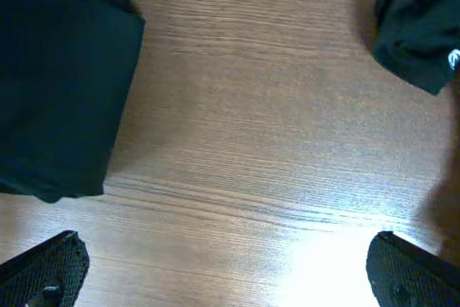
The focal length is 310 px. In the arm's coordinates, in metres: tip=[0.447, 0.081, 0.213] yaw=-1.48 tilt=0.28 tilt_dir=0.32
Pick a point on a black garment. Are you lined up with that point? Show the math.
Black garment: at (33, 28)
Going straight down, the gripper lands at: (240, 137)
Error right in the picture ≈ -0.205 m
Error up in the picture ≈ 0.106 m
Picture right, in the arm's axes = (cos(yaw), sin(yaw)) = (cos(-1.48), sin(-1.48)) = (0.091, -0.996)
Picture up, in the arm's axes = (-sin(yaw), cos(yaw)) = (0.996, 0.091)
Move = error right × picture right + error up × picture up = -0.205 × (0.091, -0.996) + 0.106 × (0.996, 0.091) = (0.087, 0.214) m
Target = tip + move = (0.447, 0.081) + (0.087, 0.214) = (0.534, 0.295) m
Distance to move = √(0.087² + 0.214²) = 0.231 m
Lined up (within 0.02 m)? 0.231 ≥ 0.02, so no
